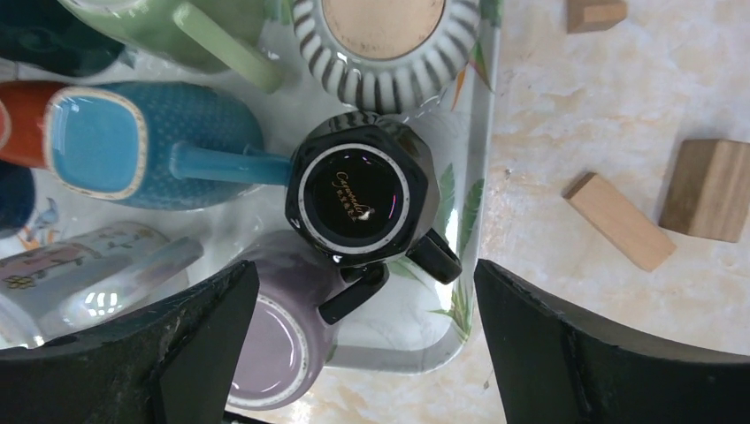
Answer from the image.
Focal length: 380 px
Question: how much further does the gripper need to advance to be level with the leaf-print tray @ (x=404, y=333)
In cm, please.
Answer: 3.7cm

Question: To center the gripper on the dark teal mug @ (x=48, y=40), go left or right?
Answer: left

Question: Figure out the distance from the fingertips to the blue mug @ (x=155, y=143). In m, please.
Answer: 0.117m

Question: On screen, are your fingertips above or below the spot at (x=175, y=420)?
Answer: above

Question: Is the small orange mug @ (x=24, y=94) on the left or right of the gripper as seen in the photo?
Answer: left

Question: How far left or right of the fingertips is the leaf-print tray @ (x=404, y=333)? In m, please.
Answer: right 0.026m

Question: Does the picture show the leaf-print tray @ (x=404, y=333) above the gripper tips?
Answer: no

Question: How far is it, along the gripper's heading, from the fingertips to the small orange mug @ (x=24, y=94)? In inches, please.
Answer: 5.2in

